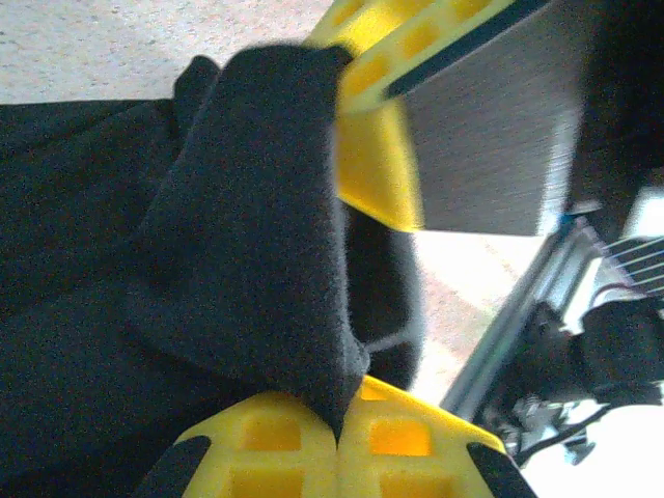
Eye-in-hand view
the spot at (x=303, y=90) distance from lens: 0.081 m
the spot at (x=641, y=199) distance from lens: 0.088 m
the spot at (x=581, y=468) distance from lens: 0.415 m
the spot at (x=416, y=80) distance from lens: 0.069 m
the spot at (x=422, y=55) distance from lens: 0.073 m
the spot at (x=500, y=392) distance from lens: 0.401 m
